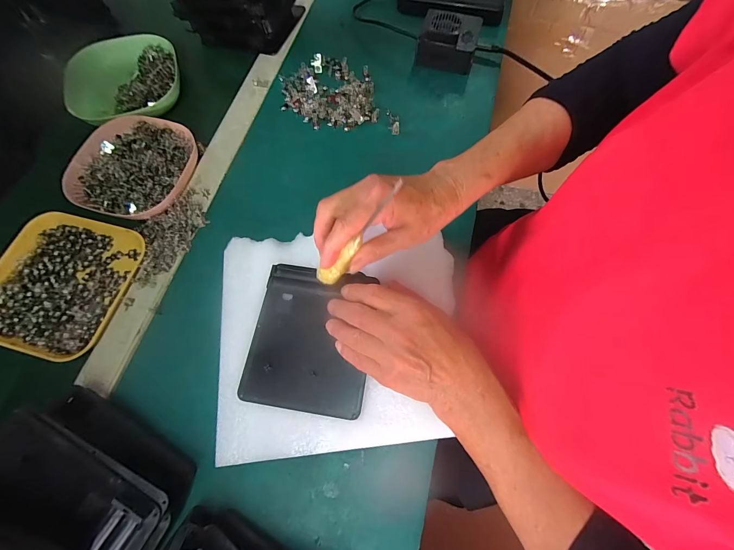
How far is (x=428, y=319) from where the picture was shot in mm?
258

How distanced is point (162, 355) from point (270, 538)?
0.619ft

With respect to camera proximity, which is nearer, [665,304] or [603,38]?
[665,304]

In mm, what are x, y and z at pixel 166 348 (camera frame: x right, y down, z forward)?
(-197, 72, 316)

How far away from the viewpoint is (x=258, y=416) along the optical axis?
0.925 ft

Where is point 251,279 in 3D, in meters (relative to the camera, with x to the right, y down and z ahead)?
(-0.117, 0.005, 0.327)

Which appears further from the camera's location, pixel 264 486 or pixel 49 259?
pixel 49 259

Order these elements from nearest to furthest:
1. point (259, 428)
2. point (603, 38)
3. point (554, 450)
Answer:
point (554, 450) → point (259, 428) → point (603, 38)

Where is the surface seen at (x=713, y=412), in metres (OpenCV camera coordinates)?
(0.165, 0.066, 0.153)

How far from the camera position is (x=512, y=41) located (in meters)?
0.789

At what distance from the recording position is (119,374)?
30.7cm

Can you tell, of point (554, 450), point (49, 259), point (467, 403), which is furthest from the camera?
point (49, 259)

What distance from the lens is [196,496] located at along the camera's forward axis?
268 mm

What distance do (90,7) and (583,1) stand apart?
91.0cm

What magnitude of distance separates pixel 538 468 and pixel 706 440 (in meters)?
0.105

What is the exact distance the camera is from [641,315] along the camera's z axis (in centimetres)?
18.1

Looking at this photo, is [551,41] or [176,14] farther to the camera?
[551,41]

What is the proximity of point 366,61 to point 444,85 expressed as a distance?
0.376 ft

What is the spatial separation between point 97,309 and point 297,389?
232mm

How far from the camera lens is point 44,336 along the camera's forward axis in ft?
1.052

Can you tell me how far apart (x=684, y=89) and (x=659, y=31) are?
106 millimetres

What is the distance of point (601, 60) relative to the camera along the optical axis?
0.287 m

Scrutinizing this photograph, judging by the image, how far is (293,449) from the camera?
0.275 metres
